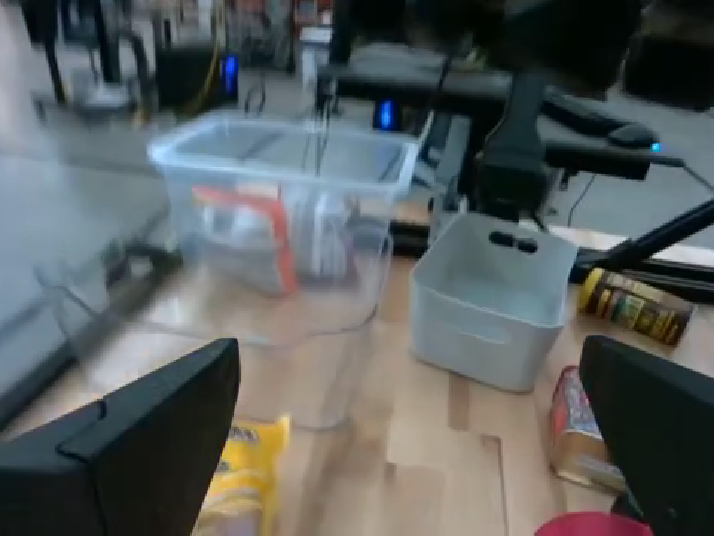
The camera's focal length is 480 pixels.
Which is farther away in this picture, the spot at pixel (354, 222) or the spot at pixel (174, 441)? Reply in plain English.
The spot at pixel (354, 222) is farther.
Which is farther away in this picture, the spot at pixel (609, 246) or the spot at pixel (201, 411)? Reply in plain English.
The spot at pixel (609, 246) is farther.
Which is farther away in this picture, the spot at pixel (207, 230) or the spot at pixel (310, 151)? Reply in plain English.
The spot at pixel (310, 151) is farther.
